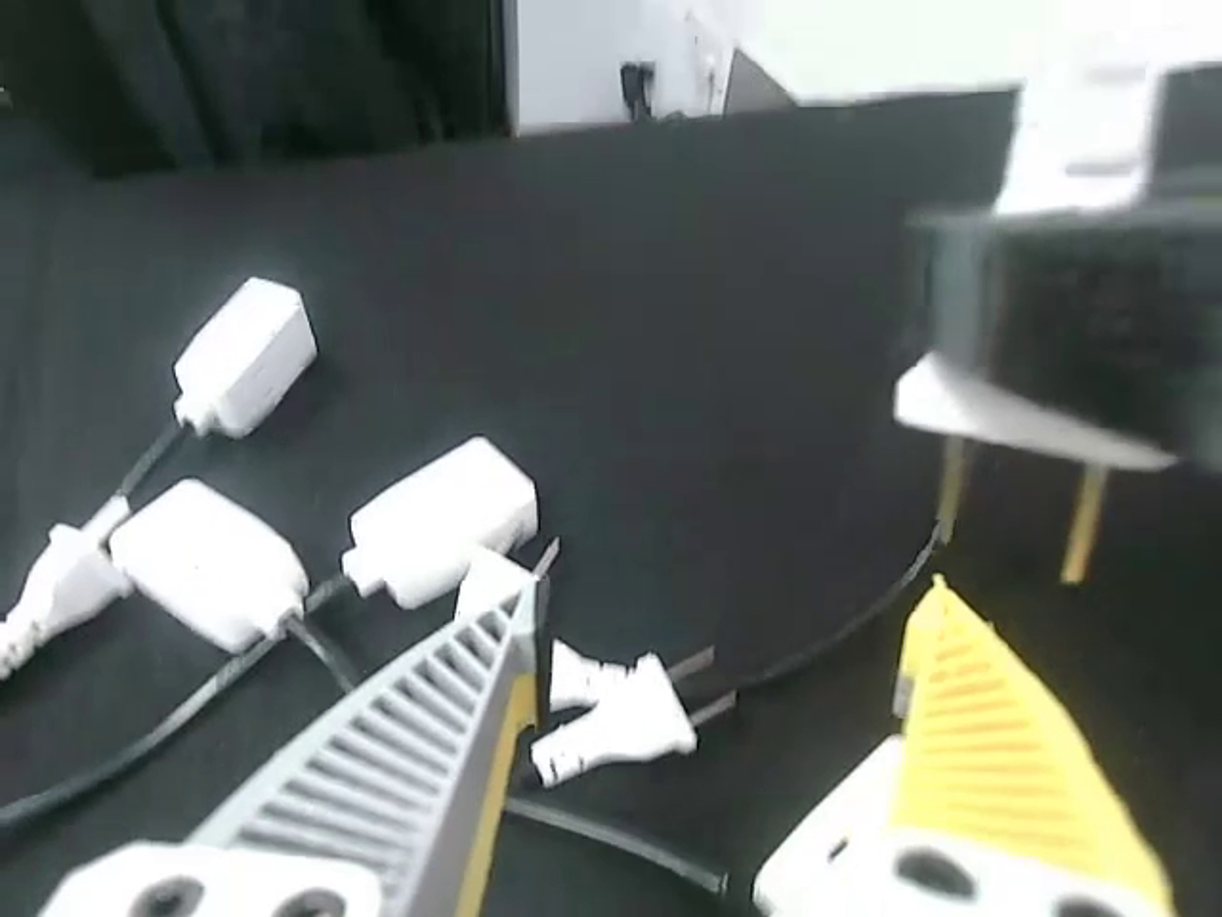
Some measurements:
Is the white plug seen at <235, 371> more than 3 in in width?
No

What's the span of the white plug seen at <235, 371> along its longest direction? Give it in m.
0.056 m

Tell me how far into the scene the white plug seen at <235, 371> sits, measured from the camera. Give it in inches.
11.2 in

